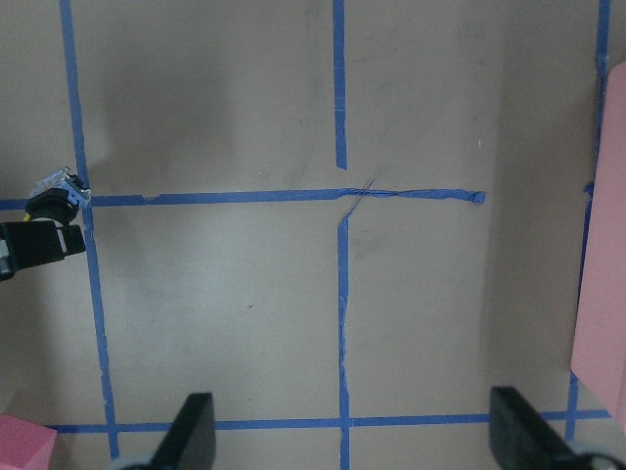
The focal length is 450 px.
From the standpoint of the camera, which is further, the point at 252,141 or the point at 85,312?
the point at 85,312

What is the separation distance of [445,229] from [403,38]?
178 mm

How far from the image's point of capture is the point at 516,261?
0.437m

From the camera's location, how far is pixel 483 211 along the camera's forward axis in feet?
1.409

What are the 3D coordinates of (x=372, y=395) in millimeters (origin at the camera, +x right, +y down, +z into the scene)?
(59, 161, 460)

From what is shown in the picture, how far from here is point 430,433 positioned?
467 mm

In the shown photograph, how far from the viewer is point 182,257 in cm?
43.8

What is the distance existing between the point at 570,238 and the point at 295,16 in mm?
329

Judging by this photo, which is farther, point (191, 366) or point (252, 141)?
point (191, 366)

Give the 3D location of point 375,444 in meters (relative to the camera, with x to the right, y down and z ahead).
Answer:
(0.063, 0.214, 0.469)

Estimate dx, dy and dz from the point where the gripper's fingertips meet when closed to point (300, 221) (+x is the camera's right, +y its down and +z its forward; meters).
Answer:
(-0.025, -0.072, 0.271)

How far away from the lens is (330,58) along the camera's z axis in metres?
0.407

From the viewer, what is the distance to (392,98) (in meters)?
0.412

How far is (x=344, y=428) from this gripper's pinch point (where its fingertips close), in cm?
33.7

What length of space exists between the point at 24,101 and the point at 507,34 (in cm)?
44.0

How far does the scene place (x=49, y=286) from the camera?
1.454 ft

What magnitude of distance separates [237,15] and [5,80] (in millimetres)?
220

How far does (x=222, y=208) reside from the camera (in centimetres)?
43.0

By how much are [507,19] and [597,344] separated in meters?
0.301

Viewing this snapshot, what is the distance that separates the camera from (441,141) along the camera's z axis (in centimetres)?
41.9

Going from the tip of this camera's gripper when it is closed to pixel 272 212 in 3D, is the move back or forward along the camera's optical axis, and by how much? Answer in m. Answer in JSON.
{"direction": "forward", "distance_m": 0.270}

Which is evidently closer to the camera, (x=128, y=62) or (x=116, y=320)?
(x=128, y=62)

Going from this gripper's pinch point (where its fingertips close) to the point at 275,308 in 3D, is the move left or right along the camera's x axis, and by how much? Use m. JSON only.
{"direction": "left", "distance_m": 0.050}

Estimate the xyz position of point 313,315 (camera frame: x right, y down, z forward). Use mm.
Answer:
(-1, 78, 447)

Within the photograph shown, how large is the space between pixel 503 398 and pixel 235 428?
388mm
